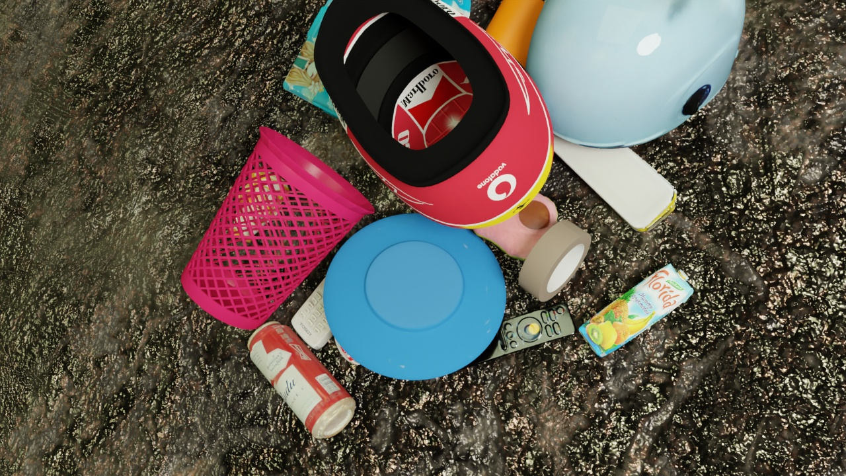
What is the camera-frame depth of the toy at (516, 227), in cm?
74.7
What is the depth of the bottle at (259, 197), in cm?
90.8
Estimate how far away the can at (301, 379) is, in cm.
80.1
